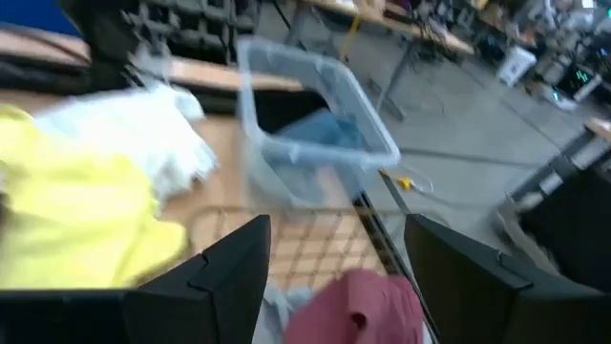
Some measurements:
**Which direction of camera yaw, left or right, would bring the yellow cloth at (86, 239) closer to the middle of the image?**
left

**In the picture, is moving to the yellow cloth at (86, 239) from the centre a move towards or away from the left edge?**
towards

